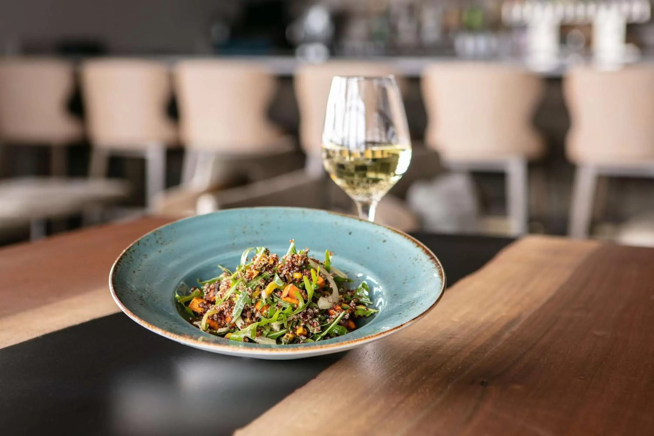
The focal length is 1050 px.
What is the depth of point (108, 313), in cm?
93.2
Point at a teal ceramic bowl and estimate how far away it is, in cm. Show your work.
Pixel: (274, 228)
Edges: (109, 275), (441, 272)
Span in pixels = √((441 − 109)² + (275 − 272)²) = 332 px
True span ≈ 29.0 cm
Distance = focal length × true span / span in pixels = 1050 × 29.0 / 332 = 91.7 cm
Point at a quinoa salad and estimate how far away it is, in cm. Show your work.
Pixel: (277, 298)
Edges: (177, 300), (369, 297)
Span in pixels = √((369 − 177)² + (300 − 297)²) = 192 px
True span ≈ 15.4 cm
Distance = focal length × true span / span in pixels = 1050 × 15.4 / 192 = 84.2 cm
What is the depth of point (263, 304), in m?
0.830
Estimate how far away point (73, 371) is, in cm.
81.7
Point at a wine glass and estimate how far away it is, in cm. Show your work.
Pixel: (365, 138)
Edges: (364, 77), (368, 219)
Span in pixels = √((368 − 364)² + (219 − 77)²) = 142 px
True span ≈ 13.8 cm
Distance = focal length × true span / span in pixels = 1050 × 13.8 / 142 = 102.0 cm
